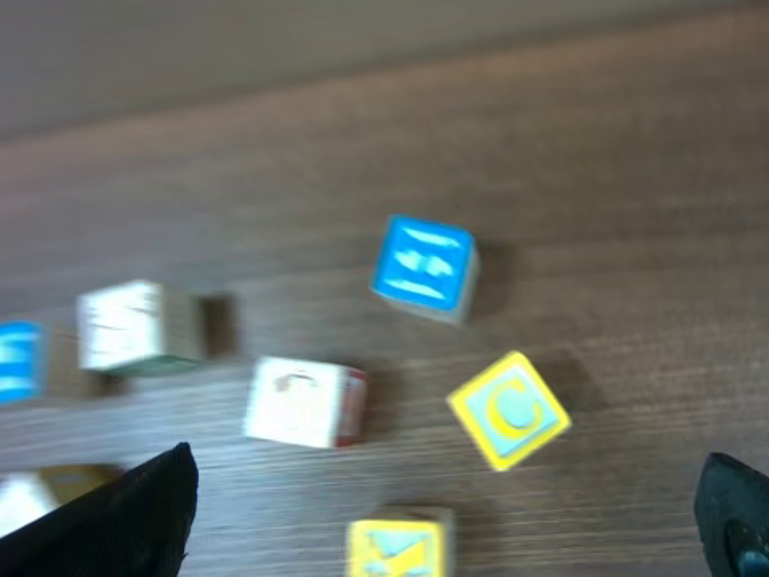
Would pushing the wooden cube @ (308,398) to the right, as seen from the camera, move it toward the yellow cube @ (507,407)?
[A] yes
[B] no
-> A
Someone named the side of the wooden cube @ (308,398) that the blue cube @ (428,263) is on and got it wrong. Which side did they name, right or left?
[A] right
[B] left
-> B
